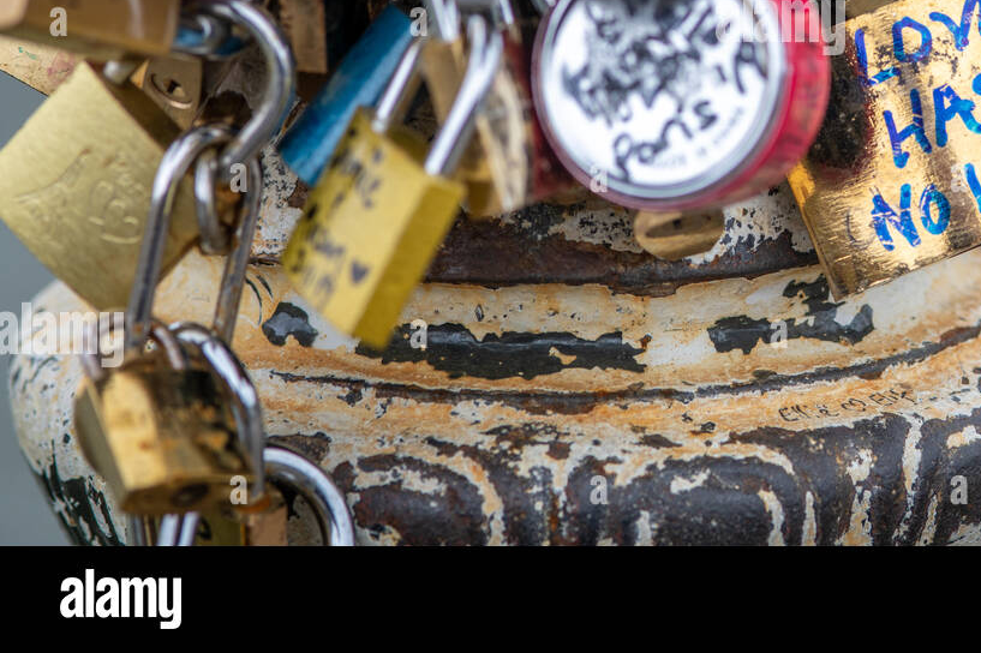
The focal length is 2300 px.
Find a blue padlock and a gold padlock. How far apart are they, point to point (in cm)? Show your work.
Blue padlock: at (345, 95), depth ≈ 39.9 cm
Gold padlock: at (952, 126), depth ≈ 42.6 cm
Difference in the image plane ≈ 10.8 cm
Depth difference = 42.6 − 39.9 = 2.7 cm
Straight-line distance = √(difference in the image plane² + depth difference²) = √(10.8² + 2.7²) = 11.1 cm
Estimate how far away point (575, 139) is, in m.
0.369
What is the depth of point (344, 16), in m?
0.410
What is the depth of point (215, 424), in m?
0.376
